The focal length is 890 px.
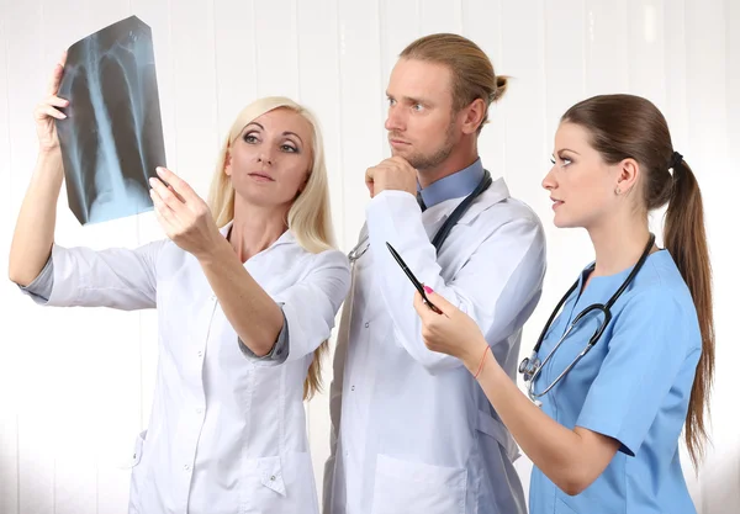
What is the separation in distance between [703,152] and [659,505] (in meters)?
2.00

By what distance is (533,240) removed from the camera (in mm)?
1673

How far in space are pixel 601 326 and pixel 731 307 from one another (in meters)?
1.86

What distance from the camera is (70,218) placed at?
3.33 m

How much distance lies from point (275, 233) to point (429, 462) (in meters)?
0.60

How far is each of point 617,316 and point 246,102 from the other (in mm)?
2070

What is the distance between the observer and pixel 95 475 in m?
3.31

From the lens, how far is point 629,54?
10.2ft

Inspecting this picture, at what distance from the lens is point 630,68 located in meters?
3.11

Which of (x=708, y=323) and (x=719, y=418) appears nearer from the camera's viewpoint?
(x=708, y=323)

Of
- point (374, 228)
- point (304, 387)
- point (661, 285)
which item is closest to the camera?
point (661, 285)

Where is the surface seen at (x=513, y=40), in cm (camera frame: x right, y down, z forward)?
(51, -77, 313)

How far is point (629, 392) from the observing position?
1.30 meters

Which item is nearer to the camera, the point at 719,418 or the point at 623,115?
the point at 623,115

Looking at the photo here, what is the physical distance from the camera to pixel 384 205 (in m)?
1.62

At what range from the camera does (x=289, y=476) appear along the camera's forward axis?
68.5 inches

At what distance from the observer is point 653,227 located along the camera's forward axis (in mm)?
3152

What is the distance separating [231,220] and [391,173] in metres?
0.50

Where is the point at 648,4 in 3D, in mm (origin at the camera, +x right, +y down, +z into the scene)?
(976, -887, 3105)

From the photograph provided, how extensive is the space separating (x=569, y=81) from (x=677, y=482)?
6.48ft

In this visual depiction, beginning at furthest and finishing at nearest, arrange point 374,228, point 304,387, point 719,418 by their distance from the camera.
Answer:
point 719,418 > point 304,387 > point 374,228

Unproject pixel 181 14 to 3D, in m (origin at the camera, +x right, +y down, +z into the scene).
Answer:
(-0.69, -0.89, 3.24)

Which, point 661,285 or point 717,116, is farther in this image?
point 717,116
